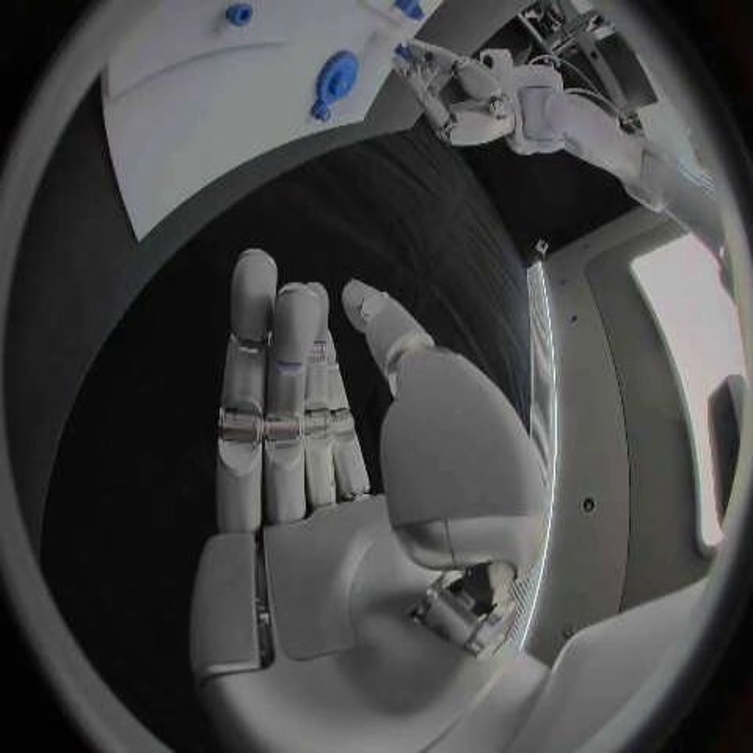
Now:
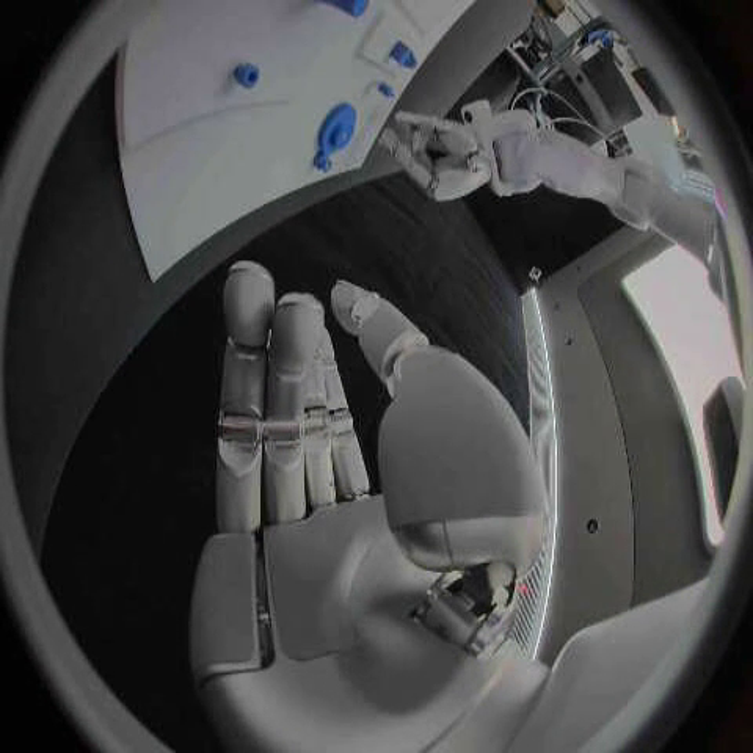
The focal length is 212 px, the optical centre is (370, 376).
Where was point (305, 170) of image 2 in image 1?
[302, 119]
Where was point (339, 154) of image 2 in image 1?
[339, 105]
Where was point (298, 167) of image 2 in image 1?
[295, 116]
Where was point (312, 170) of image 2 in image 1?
[310, 119]
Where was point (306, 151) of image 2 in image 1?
[304, 99]
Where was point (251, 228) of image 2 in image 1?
[245, 182]
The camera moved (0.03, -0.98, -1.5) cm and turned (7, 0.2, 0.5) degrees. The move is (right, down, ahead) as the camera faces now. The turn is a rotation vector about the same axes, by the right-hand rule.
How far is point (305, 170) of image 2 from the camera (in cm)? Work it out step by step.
Match in image 1: (302, 119)
Lens distortion: too large to triangulate
Estimated depth ≈ 23.3 cm
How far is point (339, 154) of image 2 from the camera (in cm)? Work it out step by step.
Match in image 1: (339, 105)
Lens distortion: too large to triangulate
Estimated depth ≈ 26.4 cm
